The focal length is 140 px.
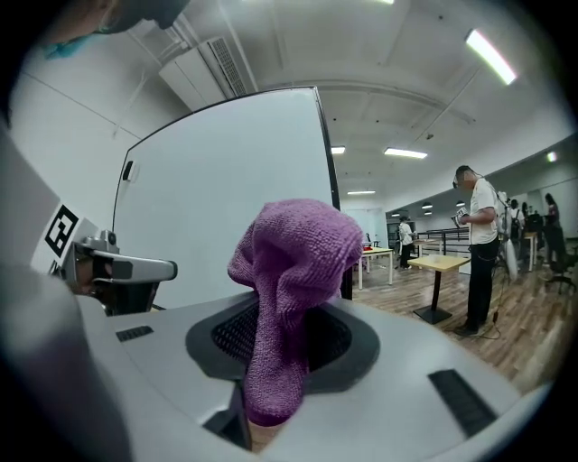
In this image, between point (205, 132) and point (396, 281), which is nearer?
point (205, 132)

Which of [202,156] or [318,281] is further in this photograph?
[202,156]

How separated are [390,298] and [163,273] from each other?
275.0cm

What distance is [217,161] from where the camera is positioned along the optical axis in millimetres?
420

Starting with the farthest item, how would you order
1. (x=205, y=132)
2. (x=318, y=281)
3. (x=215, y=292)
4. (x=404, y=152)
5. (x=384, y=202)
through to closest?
(x=384, y=202)
(x=404, y=152)
(x=205, y=132)
(x=215, y=292)
(x=318, y=281)

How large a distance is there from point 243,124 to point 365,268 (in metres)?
4.63

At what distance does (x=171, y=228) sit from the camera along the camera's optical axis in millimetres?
421

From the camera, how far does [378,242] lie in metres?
4.72

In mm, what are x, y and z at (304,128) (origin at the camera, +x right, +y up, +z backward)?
(62, 329, -397)

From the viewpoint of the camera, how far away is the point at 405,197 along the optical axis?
373.9 cm

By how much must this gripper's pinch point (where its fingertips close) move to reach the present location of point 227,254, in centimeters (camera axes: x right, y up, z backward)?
(-17.2, -3.2, -28.4)

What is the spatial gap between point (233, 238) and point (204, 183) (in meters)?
0.22

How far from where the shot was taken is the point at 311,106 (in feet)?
1.32

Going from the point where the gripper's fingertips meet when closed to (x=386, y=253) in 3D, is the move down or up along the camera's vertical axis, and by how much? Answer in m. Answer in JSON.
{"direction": "down", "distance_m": 0.466}

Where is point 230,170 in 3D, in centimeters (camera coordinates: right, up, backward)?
(-18.1, 18.3, -41.1)

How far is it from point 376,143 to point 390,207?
2.38m

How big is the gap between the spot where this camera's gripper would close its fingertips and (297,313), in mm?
44

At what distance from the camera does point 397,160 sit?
11.498 ft

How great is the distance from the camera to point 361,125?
2516 millimetres

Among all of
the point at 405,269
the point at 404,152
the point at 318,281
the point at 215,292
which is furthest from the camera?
the point at 405,269

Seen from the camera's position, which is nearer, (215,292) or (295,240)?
(295,240)

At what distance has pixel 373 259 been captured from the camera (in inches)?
189.00

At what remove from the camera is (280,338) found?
69 millimetres

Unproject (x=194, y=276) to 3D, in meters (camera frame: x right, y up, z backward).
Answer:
(-0.310, -0.168, -0.398)

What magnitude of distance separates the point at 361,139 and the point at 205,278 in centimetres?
426.3

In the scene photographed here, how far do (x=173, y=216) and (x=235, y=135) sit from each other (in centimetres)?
37.0

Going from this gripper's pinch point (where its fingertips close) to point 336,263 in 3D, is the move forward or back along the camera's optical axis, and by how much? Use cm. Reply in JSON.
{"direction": "back", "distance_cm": 5.0}
